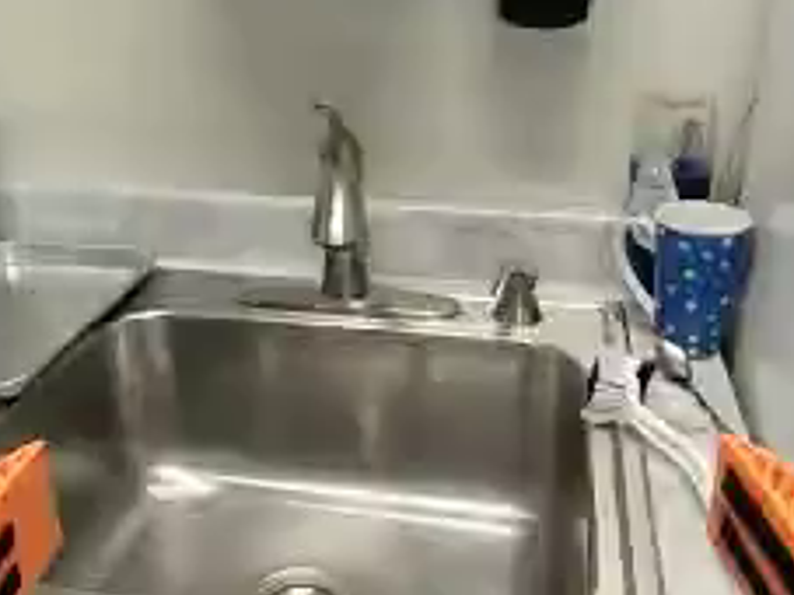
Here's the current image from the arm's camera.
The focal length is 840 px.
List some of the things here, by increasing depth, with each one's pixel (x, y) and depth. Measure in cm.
white dish brush: [613, 400]; 71.8 cm
blue mug: [701, 250]; 77.9 cm
silver faucet: [341, 222]; 91.7 cm
silver faucet: [515, 295]; 91.8 cm

